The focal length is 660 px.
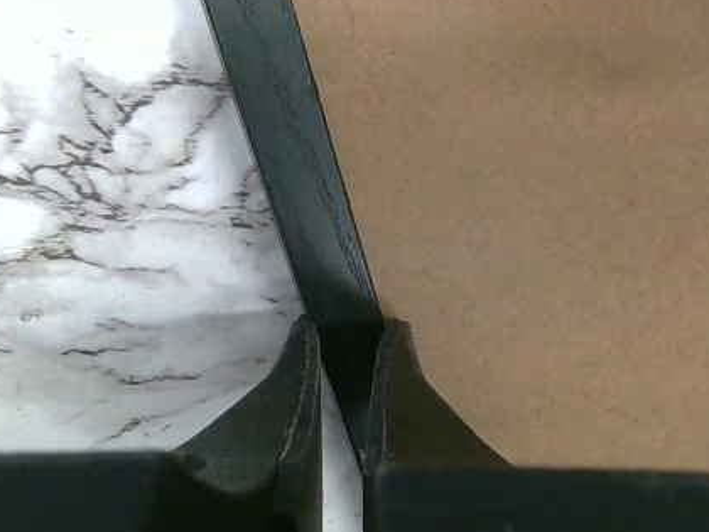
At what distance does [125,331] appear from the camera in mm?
149

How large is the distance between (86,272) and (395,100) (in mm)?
75

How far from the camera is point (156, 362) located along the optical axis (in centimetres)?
15.2

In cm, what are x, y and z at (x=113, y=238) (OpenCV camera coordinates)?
(-5.1, -0.6, 14.3)

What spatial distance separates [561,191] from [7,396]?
0.435 feet

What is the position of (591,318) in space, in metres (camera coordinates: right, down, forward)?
(0.061, 0.013, 0.167)

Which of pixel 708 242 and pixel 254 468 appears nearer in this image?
pixel 254 468

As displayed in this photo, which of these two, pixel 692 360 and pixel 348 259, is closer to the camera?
pixel 348 259

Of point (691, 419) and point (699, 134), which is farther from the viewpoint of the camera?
point (691, 419)

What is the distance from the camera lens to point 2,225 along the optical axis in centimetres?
13.7

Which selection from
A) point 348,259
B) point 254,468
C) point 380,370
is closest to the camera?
point 254,468

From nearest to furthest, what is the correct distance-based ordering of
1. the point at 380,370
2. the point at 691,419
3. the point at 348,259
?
the point at 380,370, the point at 348,259, the point at 691,419

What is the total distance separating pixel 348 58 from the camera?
13.6cm

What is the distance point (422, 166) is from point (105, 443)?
0.316ft

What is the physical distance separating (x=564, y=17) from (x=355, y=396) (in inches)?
3.69

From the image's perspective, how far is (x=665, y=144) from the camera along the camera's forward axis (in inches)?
6.15

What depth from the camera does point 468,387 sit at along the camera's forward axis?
0.17m

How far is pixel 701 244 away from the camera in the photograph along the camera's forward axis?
0.17 meters

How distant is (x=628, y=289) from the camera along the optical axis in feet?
0.55

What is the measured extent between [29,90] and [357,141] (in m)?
0.07

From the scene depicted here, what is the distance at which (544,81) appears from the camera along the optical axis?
146mm

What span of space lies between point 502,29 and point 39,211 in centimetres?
10.4

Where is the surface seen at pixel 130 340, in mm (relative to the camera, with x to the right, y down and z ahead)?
(-50, 16, 150)
